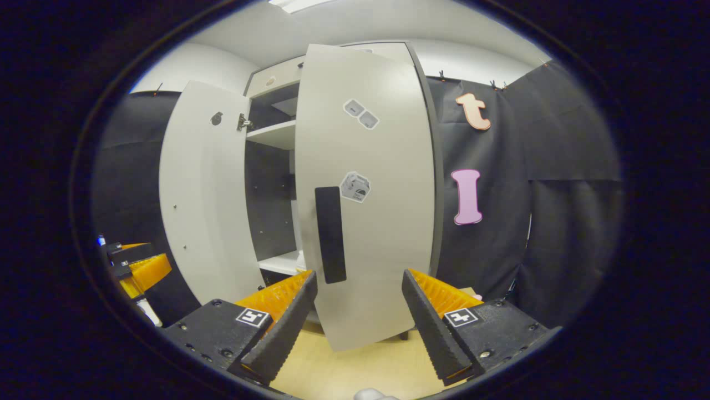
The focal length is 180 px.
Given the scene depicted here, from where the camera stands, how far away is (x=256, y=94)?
14.85 inches

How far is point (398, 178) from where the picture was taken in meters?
0.31

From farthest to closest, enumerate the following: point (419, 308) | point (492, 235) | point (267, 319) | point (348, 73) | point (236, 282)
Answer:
point (492, 235) > point (236, 282) > point (348, 73) > point (419, 308) > point (267, 319)

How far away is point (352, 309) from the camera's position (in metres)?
0.32

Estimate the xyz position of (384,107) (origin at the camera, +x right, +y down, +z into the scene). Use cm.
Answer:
(5.2, -20.8, 28.7)

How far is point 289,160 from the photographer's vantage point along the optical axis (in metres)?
0.68

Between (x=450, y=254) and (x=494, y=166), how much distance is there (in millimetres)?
603

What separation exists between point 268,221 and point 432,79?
122.9 cm

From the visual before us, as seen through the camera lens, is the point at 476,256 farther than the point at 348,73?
Yes

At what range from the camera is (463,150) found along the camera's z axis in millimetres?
773

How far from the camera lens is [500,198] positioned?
2.401ft

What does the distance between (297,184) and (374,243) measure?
6.93 inches

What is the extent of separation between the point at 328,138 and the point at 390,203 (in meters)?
0.17

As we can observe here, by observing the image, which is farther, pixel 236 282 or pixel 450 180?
pixel 450 180

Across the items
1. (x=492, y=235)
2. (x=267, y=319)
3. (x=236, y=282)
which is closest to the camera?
(x=267, y=319)

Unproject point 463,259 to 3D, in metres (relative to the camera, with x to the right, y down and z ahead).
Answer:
(0.601, 0.352, 0.815)

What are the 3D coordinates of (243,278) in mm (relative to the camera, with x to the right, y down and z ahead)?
(-323, 241, 387)

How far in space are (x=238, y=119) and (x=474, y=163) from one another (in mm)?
1042

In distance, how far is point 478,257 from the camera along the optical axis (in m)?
0.79

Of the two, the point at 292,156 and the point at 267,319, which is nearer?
the point at 267,319

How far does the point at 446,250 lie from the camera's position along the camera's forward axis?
2.751ft

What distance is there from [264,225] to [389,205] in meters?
0.43

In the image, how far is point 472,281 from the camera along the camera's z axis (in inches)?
31.72
